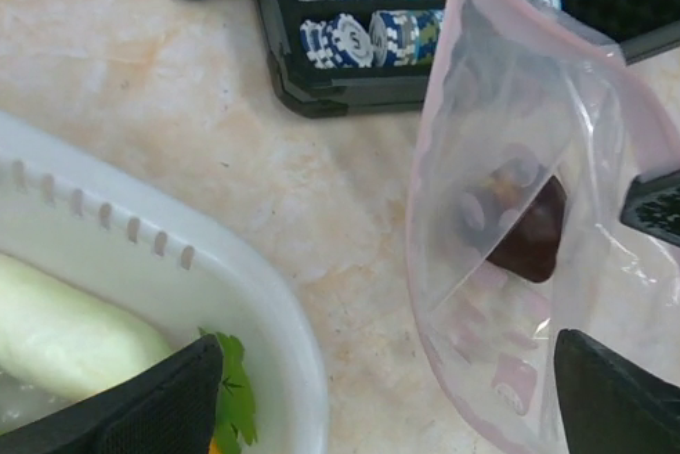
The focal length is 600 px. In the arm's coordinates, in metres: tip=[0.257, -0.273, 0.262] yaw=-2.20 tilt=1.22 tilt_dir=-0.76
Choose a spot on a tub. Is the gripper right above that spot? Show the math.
Tub: pixel (253, 310)
Where the gripper would land: (309, 393)
Gap right in the image: about -0.024 m
Gap up in the image: about 0.032 m
Image right, in the arm's axes = (cos(yaw), sin(yaw)) = (cos(-2.20), sin(-2.20)) = (-0.589, -0.808)
Image up, in the arm's axes = (-sin(yaw), cos(yaw)) = (0.808, -0.589)
Move = gap right * image right + gap up * image up = -0.024 * (-0.589, -0.808) + 0.032 * (0.808, -0.589) = (0.040, 0.001) m
Target = tip + move = (0.257, -0.273) + (0.040, 0.001) = (0.297, -0.272) m
Length of the move = sqrt(0.040^2 + 0.001^2) = 0.040 m
Lined up (within 0.02 m)? 0.040 >= 0.02, so no
